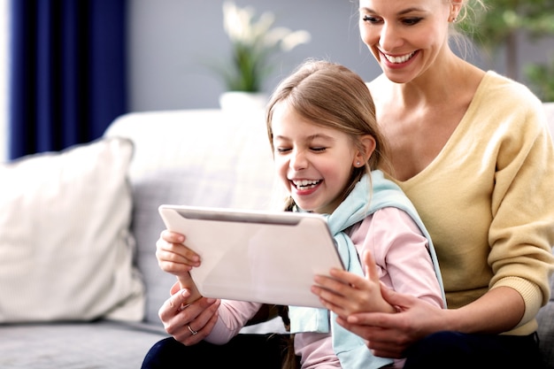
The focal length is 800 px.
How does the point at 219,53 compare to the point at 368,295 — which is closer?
the point at 368,295

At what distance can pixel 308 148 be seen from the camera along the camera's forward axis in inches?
55.6

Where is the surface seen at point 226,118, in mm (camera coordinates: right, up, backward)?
(-147, 195, -2350)

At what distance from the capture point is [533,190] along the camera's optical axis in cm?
144

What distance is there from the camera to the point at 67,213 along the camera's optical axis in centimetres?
223

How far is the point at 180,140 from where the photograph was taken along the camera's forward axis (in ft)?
7.75

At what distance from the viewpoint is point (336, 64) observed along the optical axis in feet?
5.09

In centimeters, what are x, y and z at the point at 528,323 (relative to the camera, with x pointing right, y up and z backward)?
(46, -25, -145)

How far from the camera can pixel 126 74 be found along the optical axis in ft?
13.9

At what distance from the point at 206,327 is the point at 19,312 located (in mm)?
958

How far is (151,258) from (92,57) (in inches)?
79.8

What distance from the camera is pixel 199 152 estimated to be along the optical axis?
2295 mm

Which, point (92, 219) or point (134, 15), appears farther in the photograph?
point (134, 15)

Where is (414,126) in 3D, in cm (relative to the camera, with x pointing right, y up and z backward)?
(28, 12, -161)

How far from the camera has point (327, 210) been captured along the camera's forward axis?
1.48 metres

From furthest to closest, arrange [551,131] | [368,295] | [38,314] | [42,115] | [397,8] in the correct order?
[42,115], [38,314], [551,131], [397,8], [368,295]

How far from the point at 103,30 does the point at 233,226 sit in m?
3.07

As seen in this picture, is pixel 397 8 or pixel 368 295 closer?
pixel 368 295

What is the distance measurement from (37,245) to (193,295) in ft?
3.09

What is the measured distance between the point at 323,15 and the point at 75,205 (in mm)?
2342

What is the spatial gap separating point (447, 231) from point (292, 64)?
112 inches

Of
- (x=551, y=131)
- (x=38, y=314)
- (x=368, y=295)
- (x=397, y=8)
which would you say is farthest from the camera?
(x=38, y=314)

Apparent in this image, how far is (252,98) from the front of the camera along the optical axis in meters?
3.65
